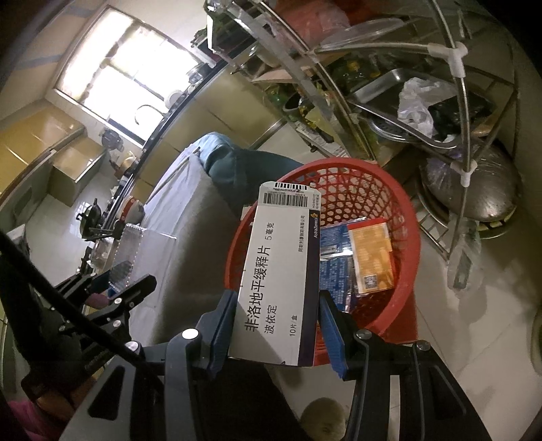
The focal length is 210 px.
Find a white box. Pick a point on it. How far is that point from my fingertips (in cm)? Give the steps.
Where the fingertips would meet: at (276, 297), depth ≈ 12.9 cm
White box: at (277, 304), depth ≈ 11.2 cm
Forward = object depth - fingertip depth = 11.2 - 12.9 = -1.7 cm
Right of the fingertips ≈ 0.1 cm
Down from the fingertips ≈ -0.1 cm
Total distance = sqrt(forward^2 + right^2 + down^2) = sqrt((-1.7)^2 + 0.1^2 + (-0.1)^2) = 1.7 cm
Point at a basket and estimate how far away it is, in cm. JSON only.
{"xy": [356, 189], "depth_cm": 25.3}
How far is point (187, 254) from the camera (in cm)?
29.6
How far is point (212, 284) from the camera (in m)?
0.312
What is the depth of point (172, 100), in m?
1.299
